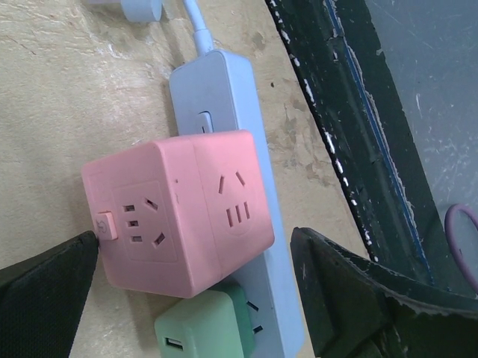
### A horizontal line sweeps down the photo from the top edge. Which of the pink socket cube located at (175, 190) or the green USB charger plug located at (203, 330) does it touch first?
The pink socket cube.

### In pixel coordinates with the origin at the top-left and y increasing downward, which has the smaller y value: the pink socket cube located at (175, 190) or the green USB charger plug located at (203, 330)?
The pink socket cube.

